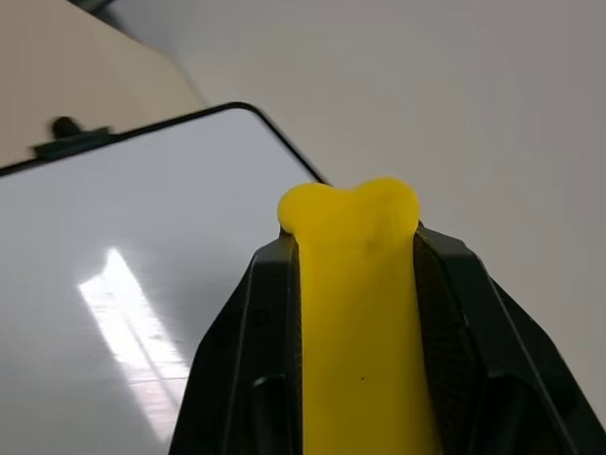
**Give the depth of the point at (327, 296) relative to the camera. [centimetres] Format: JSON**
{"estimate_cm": 9.0}

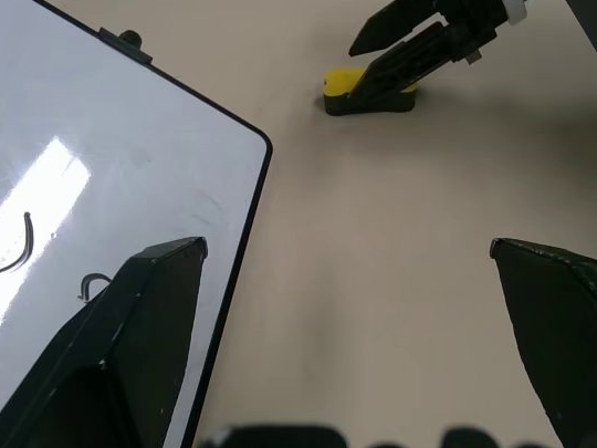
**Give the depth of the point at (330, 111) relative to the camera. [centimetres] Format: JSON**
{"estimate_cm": 31.8}

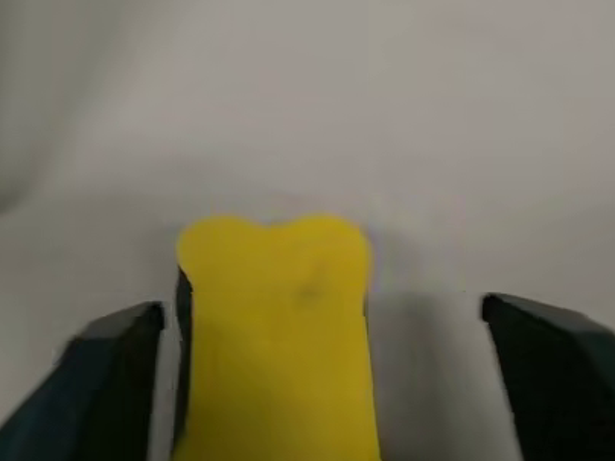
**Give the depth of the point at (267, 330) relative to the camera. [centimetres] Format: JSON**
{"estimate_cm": 9.8}

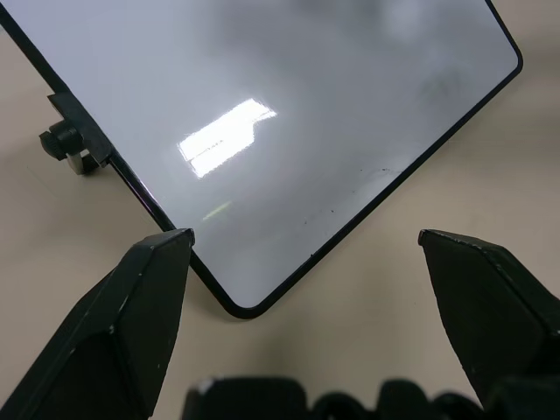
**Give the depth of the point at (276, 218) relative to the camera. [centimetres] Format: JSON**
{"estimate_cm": 16.9}

